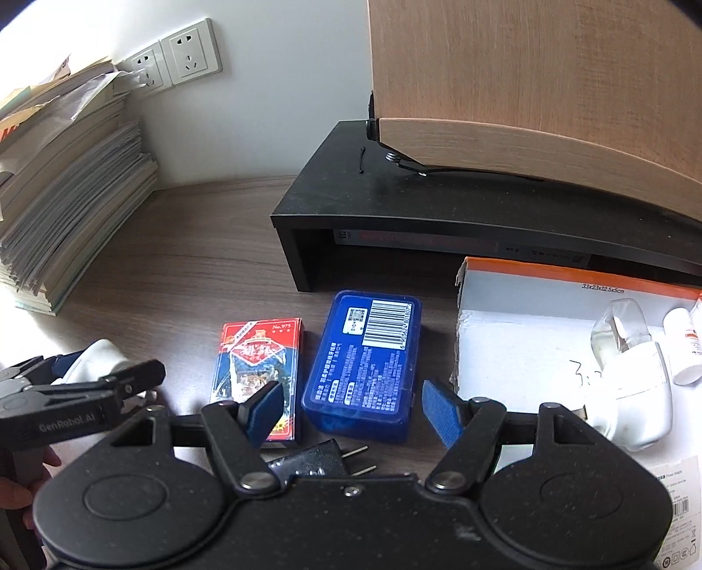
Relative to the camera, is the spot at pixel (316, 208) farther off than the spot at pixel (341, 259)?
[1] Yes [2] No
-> [2] No
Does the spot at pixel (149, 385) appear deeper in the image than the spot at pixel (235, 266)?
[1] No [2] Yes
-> [1] No
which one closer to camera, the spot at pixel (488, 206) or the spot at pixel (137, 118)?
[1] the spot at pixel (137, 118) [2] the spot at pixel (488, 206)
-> [2] the spot at pixel (488, 206)
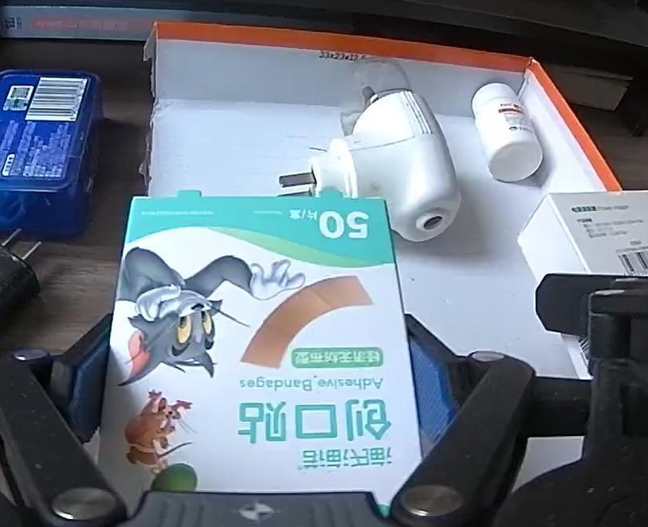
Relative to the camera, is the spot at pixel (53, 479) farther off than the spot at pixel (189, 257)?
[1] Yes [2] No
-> [2] No
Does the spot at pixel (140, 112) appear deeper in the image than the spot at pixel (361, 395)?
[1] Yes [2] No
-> [1] Yes
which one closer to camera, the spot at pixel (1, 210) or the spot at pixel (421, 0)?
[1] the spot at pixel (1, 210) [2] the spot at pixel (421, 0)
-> [1] the spot at pixel (1, 210)
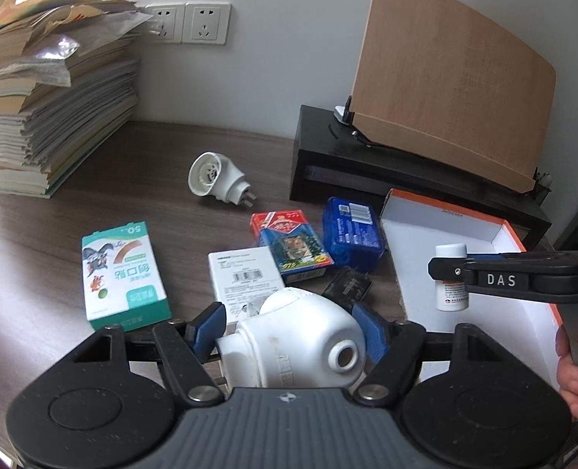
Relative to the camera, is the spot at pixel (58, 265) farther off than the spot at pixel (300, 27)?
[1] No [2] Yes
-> [1] No
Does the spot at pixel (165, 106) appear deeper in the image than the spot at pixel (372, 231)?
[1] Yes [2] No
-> [1] Yes
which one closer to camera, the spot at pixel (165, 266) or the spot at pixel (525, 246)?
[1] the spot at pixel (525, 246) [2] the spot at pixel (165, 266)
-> [2] the spot at pixel (165, 266)
